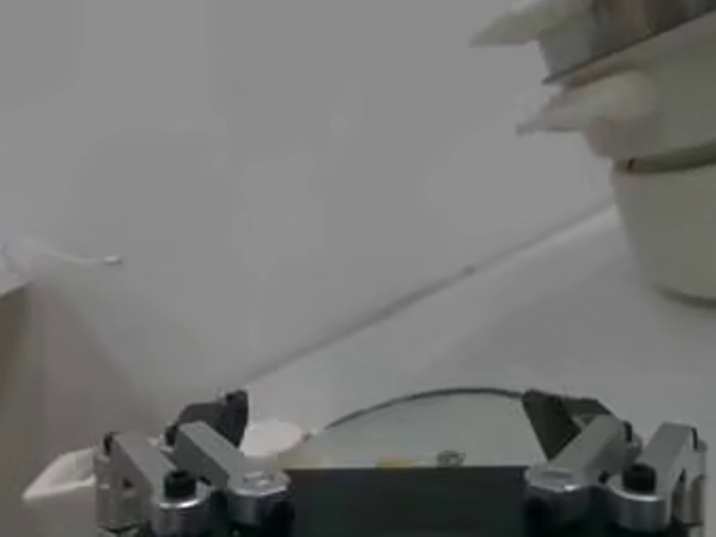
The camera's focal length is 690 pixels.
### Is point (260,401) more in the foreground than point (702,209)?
No.

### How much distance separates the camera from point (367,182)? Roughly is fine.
72 centimeters.

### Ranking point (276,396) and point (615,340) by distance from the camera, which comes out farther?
Point (276,396).

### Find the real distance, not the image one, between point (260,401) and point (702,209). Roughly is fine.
44 centimeters.

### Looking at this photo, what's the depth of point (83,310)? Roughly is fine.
75 centimeters.

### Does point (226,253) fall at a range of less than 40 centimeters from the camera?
No.

